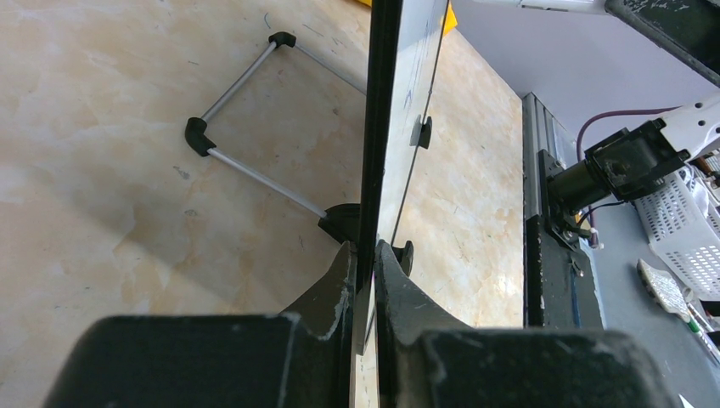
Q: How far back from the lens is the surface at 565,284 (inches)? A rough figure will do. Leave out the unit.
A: 17
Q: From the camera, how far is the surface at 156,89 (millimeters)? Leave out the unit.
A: 224
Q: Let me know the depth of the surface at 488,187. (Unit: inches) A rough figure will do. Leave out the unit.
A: 18
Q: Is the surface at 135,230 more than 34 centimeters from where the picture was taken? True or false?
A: False
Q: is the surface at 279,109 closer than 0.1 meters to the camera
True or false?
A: False
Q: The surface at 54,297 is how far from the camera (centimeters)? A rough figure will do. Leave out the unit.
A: 15
